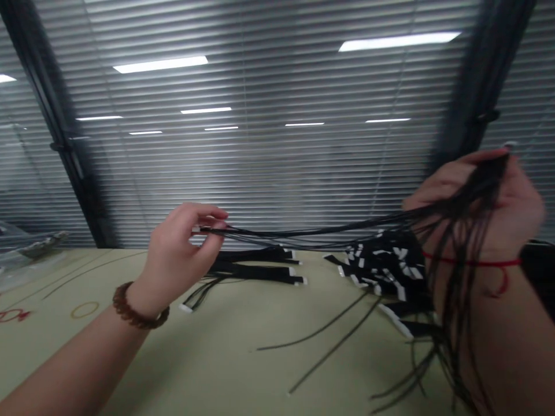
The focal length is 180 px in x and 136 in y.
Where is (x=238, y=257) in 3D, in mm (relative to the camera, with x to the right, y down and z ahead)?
(-113, 188, 508)

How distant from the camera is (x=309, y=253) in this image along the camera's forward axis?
57.8 centimetres

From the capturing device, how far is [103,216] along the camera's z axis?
0.514 metres

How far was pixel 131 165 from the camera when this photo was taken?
0.505m

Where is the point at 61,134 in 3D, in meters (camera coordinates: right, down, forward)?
(-0.598, -0.278, 0.400)

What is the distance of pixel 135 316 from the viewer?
5.19 inches

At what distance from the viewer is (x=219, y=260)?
48.7 cm

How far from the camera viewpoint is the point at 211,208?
169 mm

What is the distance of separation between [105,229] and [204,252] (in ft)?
2.072

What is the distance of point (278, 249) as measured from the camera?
1.880 feet

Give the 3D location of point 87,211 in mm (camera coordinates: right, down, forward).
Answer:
(-625, 18, 488)

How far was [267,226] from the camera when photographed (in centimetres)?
70.9

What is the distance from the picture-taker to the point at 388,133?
1.836 ft
